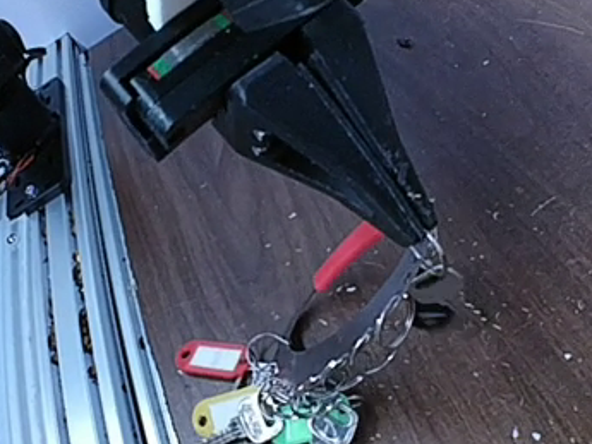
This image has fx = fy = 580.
I need to know: is the point at 405,439 nearer the camera than the point at 498,242 is? True or false?

true

Which is nearer in depth, the point at 132,168 or the point at 115,384?

the point at 115,384

What's the z-distance of the point at 7,367 from the camera in cm? A rough figure will do. Say it as you would aloud.

thirty-eight centimetres

Give the depth of the point at 38,366 relative to the camera. (in cm) A rough figure will do. Say it as you would aloud.

thirty-seven centimetres

What's the range from the camera to the point at 84,287 in cm? A rough figure will do. Say it as you would aloud.

forty centimetres

Judging from the image, how far is the point at 84,287 from the point at 132,168 in cm? A rough figure will do. Say it as you would aloud.

eleven centimetres

